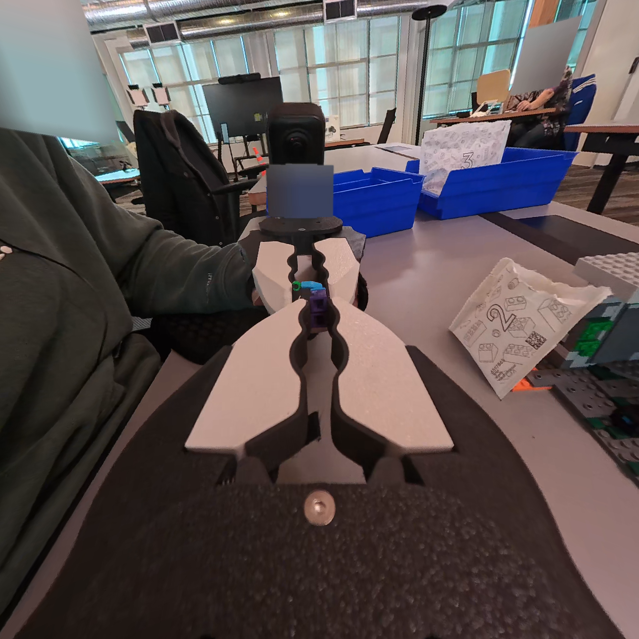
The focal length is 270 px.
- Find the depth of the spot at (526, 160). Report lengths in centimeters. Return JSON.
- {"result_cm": 54.8}
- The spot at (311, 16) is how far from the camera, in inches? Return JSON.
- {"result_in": 184.9}
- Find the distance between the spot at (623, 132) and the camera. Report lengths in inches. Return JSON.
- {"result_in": 59.7}
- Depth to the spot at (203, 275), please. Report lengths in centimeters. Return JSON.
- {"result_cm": 32.8}
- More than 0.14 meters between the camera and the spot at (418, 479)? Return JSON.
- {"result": false}
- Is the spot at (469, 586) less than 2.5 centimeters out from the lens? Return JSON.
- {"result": false}
